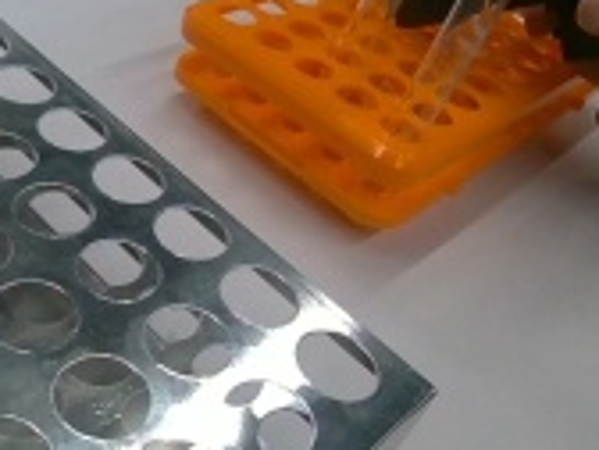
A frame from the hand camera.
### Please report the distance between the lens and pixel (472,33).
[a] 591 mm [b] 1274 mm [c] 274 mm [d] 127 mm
c

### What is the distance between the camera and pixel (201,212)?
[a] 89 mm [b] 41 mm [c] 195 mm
c

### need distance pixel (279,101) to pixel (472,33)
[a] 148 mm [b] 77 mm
b

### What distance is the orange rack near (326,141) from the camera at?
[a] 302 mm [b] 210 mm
a

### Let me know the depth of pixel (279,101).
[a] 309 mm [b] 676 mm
a

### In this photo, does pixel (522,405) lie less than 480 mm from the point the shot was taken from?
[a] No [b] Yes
b

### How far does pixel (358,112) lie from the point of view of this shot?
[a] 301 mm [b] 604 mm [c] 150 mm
a

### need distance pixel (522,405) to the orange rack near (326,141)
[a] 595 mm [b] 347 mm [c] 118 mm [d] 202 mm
c

